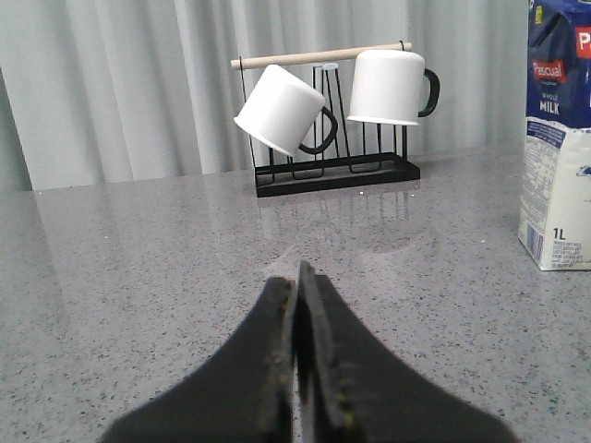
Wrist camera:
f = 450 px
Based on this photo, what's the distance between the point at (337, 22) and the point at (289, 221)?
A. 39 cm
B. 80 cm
A
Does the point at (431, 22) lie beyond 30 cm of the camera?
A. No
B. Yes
B
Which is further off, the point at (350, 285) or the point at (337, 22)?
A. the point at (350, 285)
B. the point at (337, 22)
B
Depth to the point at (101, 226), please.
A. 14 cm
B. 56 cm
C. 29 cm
B
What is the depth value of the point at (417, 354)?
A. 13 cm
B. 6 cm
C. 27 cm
C
